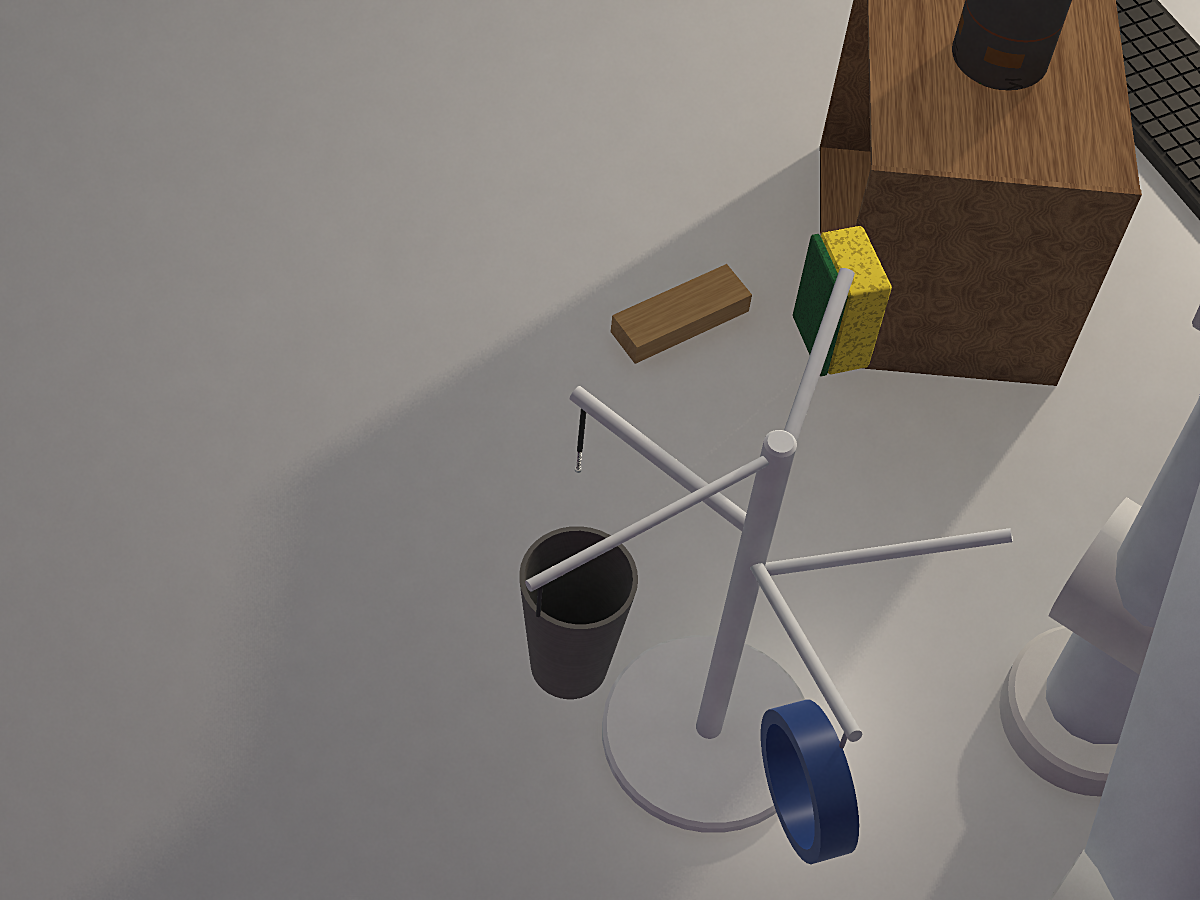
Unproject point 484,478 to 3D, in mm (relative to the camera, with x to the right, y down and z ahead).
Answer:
(-93, 23, 1521)

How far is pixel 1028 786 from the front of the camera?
4.591 ft

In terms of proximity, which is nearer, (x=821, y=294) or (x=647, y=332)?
(x=821, y=294)

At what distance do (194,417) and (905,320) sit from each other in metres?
0.585

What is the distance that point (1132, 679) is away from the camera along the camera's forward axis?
1300 mm

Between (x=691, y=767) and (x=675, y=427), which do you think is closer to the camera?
(x=691, y=767)

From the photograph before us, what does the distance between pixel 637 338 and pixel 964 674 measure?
1.267 feet

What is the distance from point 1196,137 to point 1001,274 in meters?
0.390

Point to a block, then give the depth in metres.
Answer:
(680,313), 1.600 metres

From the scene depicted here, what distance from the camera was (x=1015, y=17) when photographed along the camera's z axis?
1.397 meters

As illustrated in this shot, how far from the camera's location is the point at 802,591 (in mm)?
1481

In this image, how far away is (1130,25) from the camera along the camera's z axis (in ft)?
6.067

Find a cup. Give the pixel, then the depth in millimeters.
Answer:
(576, 600), 1152 millimeters

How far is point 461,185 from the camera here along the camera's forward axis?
169.6cm

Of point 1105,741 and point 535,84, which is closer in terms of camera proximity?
point 1105,741

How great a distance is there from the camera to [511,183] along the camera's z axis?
1.701 m

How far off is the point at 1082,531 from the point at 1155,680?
0.639 m

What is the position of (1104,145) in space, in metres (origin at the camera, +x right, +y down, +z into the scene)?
(0.383, -0.231, 1.439)

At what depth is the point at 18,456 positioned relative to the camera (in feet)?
4.938
